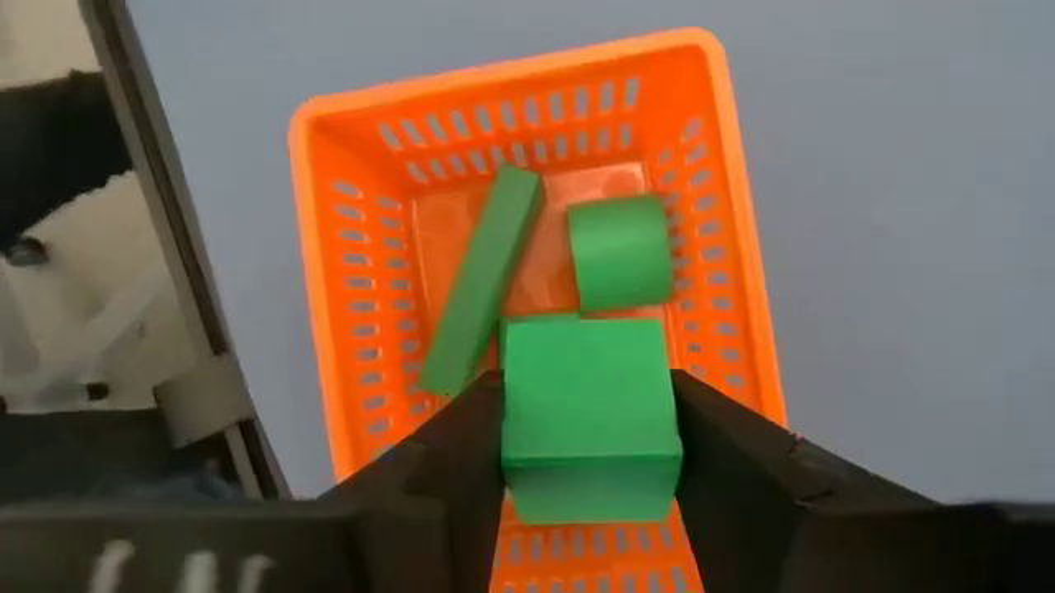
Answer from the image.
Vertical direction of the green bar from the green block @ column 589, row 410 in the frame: up
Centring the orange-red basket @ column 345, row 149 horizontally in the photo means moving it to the right.
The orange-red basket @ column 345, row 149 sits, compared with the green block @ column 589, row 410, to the left in the photo.
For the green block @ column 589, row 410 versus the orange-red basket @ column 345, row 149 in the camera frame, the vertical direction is down.
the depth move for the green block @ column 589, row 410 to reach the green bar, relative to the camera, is farther
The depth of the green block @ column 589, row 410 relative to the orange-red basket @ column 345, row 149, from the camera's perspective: closer.
